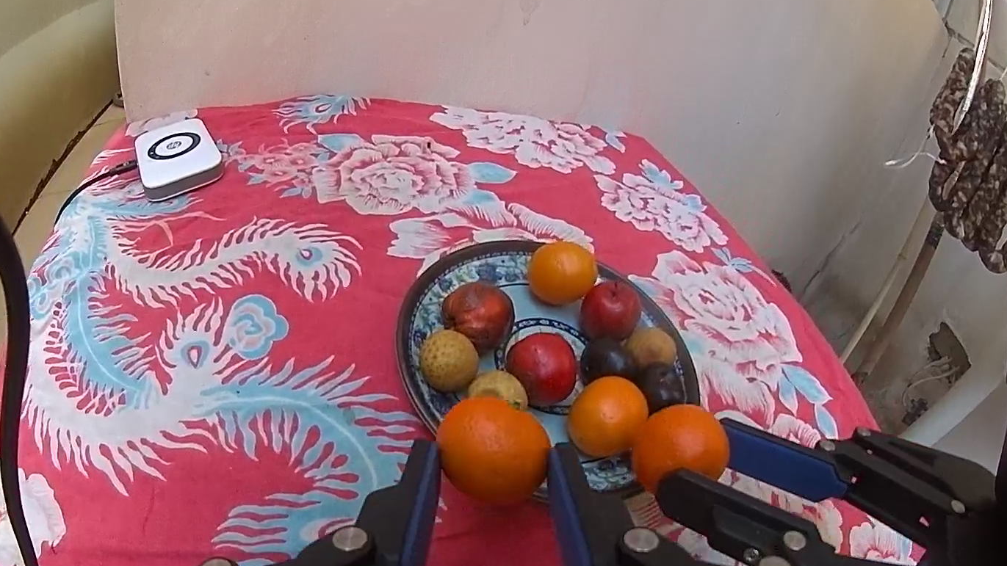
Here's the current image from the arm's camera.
If a wiper moved rightward across the whole photo, which would it pass later, the yellow fruit at (449, 361) or the red apple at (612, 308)?
the red apple
Would the red apple have to shift left in the image to move horizontally toward the yellow fruit at (449, 361)?
yes
